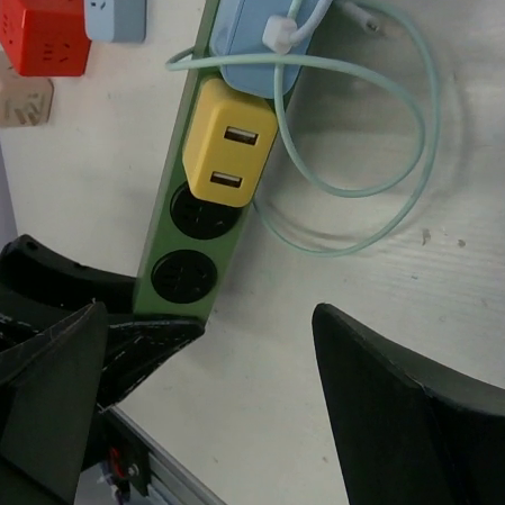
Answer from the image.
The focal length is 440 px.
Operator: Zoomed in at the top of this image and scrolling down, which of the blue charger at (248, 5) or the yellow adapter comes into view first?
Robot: the blue charger
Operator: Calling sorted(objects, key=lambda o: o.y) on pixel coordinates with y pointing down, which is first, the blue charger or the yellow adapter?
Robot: the blue charger
